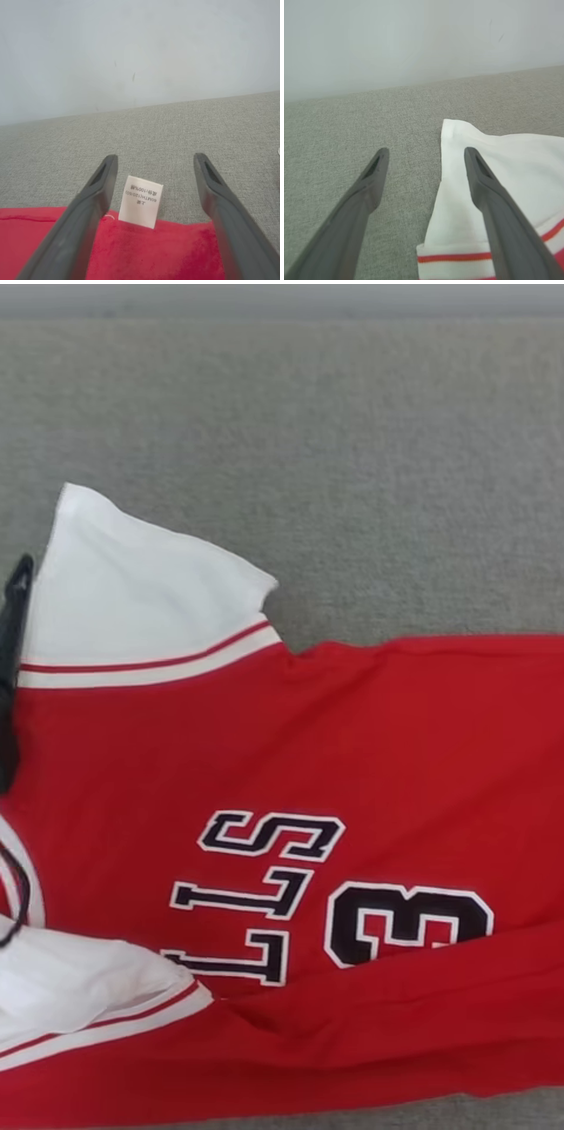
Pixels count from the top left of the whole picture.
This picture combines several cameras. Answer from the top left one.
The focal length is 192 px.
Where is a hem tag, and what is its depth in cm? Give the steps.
Location: (141, 202)
Edge pixels: (135, 223), (145, 179)
Size in the image = sqrt((145 - 135)**2 + (223 - 179)**2) = 45 px
Actual size ~ 3.1 cm
Distance = focal length * actual size / size in the image = 192 * 3.1 / 45 = 13.2 cm
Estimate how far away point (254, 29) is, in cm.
31.8
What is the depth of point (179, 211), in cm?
13.9
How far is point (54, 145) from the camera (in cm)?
23.7
